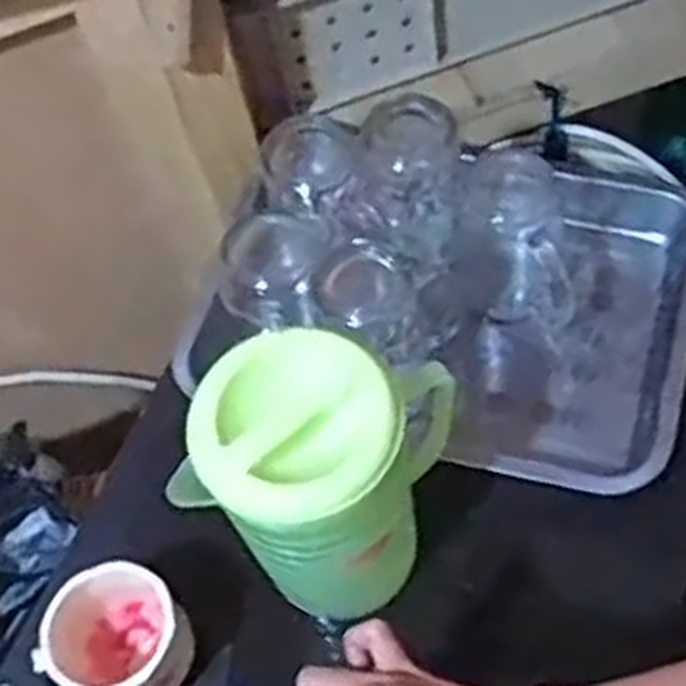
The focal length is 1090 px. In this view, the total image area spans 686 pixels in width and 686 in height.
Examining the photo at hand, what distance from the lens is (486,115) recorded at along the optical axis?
973 mm

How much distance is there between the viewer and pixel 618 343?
790 mm

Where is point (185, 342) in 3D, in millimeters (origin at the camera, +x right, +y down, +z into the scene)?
(-106, -1, 753)

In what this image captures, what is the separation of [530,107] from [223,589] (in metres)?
0.500

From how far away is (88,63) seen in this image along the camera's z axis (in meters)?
0.804

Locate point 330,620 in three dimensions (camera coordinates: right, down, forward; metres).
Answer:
(-0.007, 0.178, 0.708)

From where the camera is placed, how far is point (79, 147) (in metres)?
0.871

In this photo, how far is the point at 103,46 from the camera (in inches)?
31.28

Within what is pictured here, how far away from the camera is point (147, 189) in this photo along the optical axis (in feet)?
3.039

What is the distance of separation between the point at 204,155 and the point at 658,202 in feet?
1.174

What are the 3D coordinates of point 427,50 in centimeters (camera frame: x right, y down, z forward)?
(7.4, -25.1, 93.5)

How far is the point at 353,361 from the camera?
56.6 cm

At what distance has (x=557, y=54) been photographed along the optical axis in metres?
0.977

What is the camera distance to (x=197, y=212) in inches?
37.39

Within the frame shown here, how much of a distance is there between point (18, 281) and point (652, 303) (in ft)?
1.760

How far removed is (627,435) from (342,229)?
0.247 m

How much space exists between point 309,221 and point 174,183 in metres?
0.217

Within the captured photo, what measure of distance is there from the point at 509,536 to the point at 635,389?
0.143 meters

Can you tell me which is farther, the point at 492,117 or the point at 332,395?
the point at 492,117
